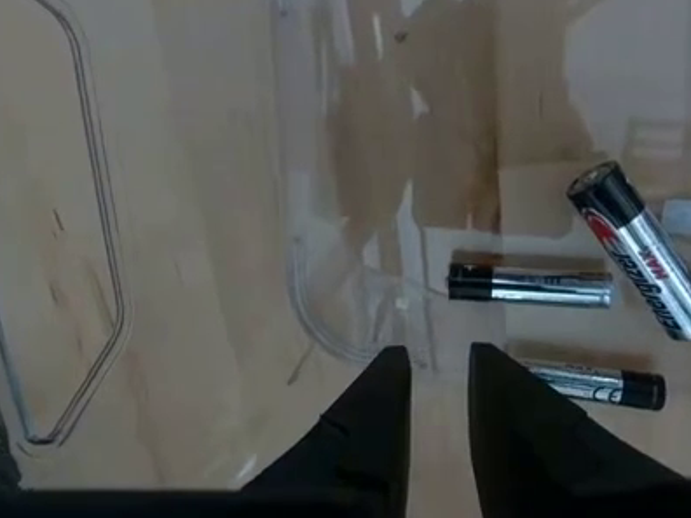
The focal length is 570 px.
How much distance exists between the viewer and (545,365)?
15.9 cm

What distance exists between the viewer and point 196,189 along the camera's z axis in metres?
0.170

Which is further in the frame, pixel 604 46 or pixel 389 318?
pixel 389 318

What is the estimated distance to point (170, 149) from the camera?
0.550 ft

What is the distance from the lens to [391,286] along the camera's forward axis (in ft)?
0.542

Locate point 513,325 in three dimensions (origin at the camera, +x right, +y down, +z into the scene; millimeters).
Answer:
(48, 19, 160)

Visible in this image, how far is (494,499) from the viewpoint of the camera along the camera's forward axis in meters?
0.081

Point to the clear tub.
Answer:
(330,300)

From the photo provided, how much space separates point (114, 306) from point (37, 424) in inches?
2.60

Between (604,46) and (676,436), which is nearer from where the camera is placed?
(604,46)

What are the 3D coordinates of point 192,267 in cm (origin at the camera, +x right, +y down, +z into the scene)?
(-4.7, 0.3, 17.9)

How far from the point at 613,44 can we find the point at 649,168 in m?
0.032

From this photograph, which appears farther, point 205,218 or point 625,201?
point 205,218

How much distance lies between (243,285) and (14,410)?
4.40 inches

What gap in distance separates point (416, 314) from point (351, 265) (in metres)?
0.024

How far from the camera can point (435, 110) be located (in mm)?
147

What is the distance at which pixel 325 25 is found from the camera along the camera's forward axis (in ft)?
0.480

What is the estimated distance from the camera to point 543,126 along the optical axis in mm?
142
